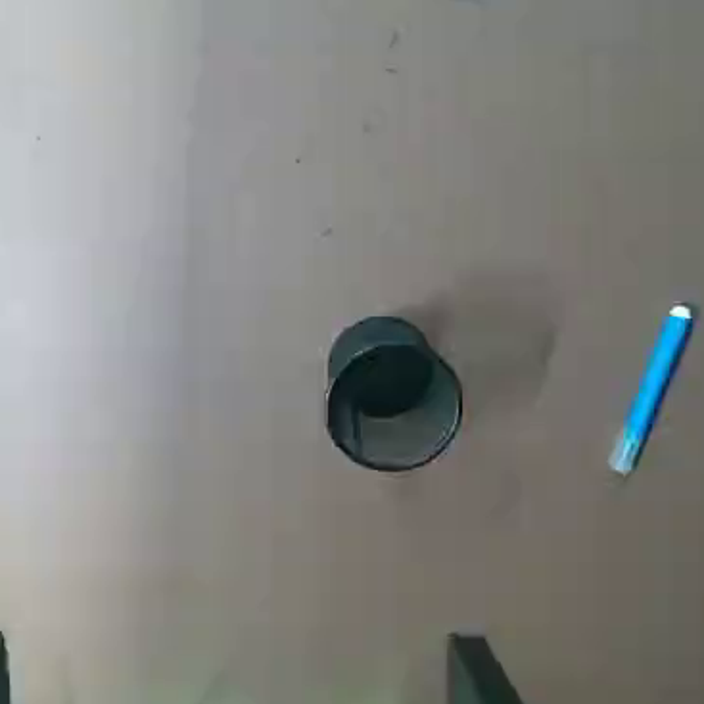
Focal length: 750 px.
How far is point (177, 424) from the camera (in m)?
0.604
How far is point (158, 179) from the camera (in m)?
0.551
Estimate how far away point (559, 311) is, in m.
0.558
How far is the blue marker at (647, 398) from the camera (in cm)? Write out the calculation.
Physical size: about 13.9 cm
Edges: (617, 472), (686, 305)
Size in the image = sqrt((686 - 617)^2 + (472 - 305)^2) = 181 px
Distance from the camera = focal length * physical size / size in the image = 750 * 13.9 / 181 = 57.6 cm
